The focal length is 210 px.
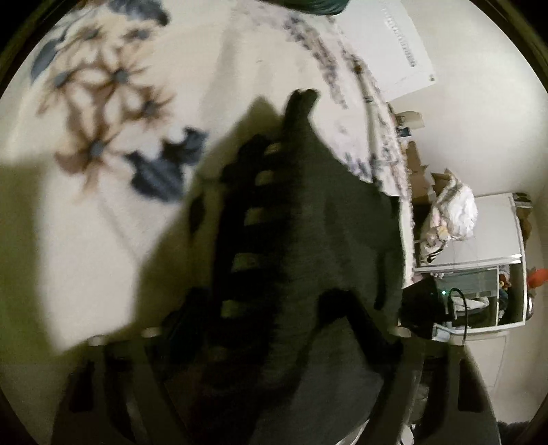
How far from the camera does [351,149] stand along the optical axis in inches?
10.31

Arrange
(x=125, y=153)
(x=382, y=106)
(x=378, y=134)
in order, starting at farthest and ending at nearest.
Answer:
(x=382, y=106), (x=378, y=134), (x=125, y=153)

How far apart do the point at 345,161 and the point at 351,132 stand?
0.08 m

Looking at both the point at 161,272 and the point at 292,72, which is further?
the point at 292,72

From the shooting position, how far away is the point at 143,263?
2.86 inches

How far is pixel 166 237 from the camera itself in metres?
0.08

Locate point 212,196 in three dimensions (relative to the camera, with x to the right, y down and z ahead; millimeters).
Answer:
(-32, -18, 101)

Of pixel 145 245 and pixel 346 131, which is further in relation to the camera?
pixel 346 131

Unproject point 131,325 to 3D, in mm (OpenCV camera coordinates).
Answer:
(-59, 38, 64)

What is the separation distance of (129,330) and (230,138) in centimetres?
11.2

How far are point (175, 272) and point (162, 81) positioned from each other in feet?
0.33

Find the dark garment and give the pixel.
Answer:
(307,219)

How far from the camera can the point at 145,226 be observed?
7.4 cm

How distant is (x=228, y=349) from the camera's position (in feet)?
0.25

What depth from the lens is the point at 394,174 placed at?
1.708 feet

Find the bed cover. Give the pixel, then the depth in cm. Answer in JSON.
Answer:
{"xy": [103, 212], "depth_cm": 6.1}

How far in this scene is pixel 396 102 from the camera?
3.868ft

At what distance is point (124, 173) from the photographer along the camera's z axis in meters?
0.07

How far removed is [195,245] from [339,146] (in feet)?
0.69
